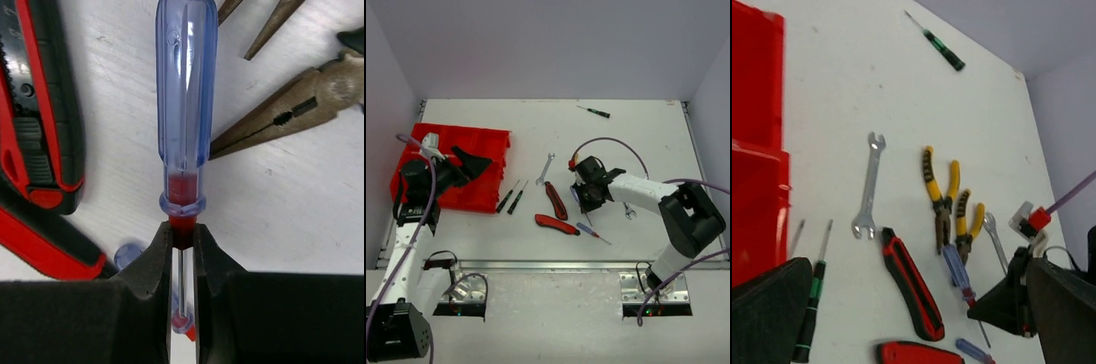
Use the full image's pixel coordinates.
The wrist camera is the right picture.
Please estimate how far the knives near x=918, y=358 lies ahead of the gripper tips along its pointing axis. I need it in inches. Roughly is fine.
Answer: 2
